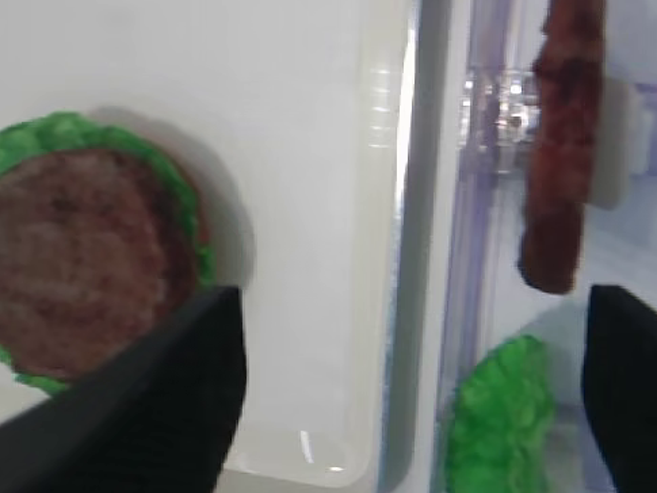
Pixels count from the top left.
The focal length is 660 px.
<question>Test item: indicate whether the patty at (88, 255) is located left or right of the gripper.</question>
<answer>Left.</answer>
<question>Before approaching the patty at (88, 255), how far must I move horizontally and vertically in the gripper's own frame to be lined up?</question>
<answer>Left by 4.9 in and down by 1.9 in.</answer>
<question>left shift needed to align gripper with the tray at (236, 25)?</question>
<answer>Yes.</answer>
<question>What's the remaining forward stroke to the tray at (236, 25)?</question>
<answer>6.5 in.</answer>
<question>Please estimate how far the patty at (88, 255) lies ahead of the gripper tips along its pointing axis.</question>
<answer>4.8 in.</answer>
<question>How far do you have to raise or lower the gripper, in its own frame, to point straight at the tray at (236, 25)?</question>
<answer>Up by 1.3 in.</answer>
